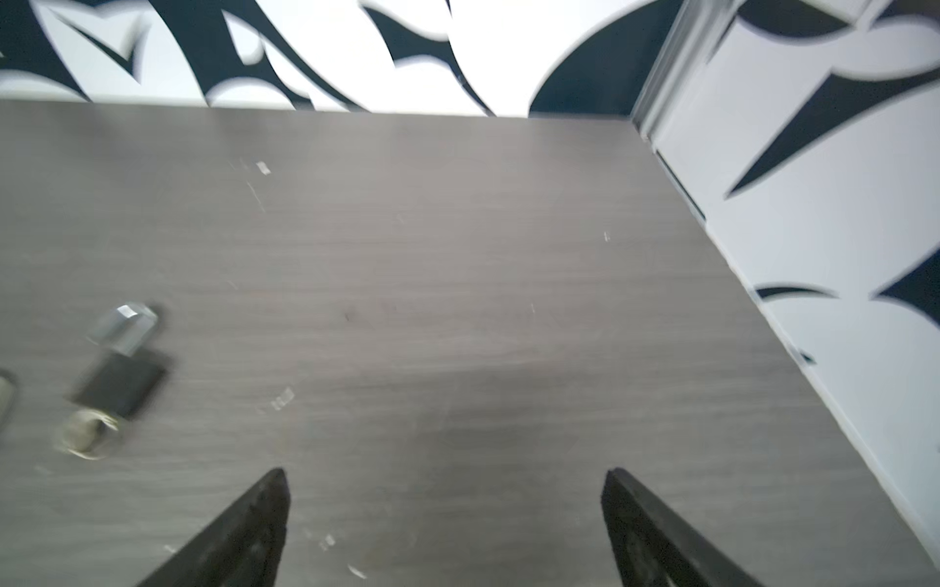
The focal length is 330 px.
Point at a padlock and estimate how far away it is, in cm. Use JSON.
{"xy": [112, 394], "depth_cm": 17.4}
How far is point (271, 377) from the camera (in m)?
0.197
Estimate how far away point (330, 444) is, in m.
0.178
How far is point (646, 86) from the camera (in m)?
0.414
